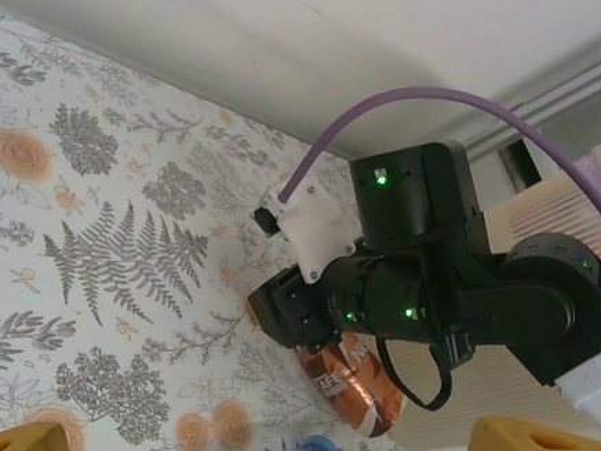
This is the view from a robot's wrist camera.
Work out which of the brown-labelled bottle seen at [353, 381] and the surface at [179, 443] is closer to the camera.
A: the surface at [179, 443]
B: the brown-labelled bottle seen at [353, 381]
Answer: A
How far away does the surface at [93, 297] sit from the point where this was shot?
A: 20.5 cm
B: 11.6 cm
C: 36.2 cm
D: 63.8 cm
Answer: C
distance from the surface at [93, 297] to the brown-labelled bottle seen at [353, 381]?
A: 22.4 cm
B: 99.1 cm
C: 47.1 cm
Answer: A
